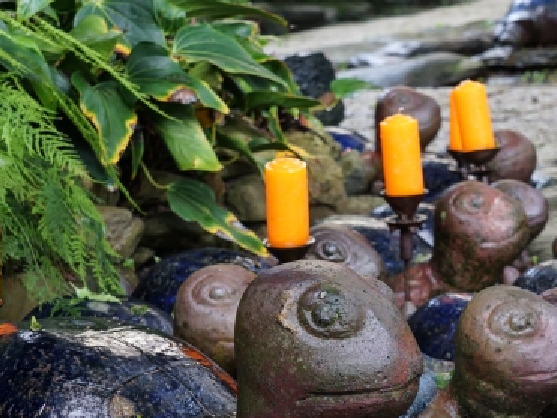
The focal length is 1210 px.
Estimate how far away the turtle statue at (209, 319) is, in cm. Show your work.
Opposite edges: (242, 266), (222, 367)
True span ≈ 25.7 cm
Apparent span = √((242 - 222)² + (367 - 266)²) = 103 px
Depth = focal length · true span / apparent span = 1210 · 25.7 / 103 = 301.9 cm
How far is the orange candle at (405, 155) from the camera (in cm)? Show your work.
Opposite edges: (397, 114), (405, 197)
True span ≈ 24.1 cm
Apparent span = √((405 - 397)² + (197 - 114)²) = 83 px
Depth = focal length · true span / apparent span = 1210 · 24.1 / 83 = 351.3 cm
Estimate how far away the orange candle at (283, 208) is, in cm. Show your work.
Opposite edges: (284, 156), (289, 249)
True span ≈ 24.6 cm
Apparent span = √((289 - 284)² + (249 - 156)²) = 93 px
Depth = focal length · true span / apparent span = 1210 · 24.6 / 93 = 320.1 cm
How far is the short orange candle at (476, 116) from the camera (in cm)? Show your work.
Opposite edges: (465, 79), (478, 151)
True span ≈ 23.6 cm
Apparent span = √((478 - 465)² + (151 - 79)²) = 73 px
Depth = focal length · true span / apparent span = 1210 · 23.6 / 73 = 391.2 cm
